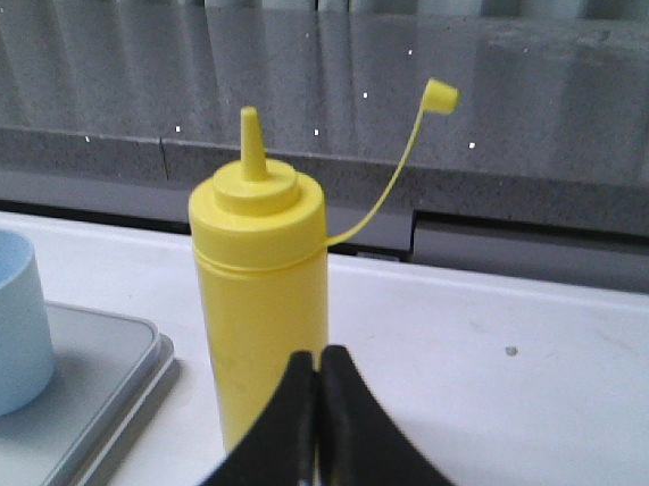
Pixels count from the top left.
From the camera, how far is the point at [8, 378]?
29.5 centimetres

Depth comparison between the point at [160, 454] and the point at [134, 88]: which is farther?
The point at [134, 88]

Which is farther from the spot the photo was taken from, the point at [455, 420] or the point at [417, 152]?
The point at [417, 152]

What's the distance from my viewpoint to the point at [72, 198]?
57.4 centimetres

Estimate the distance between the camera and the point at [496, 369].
38.6 centimetres

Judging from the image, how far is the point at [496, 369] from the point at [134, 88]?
49.0 centimetres

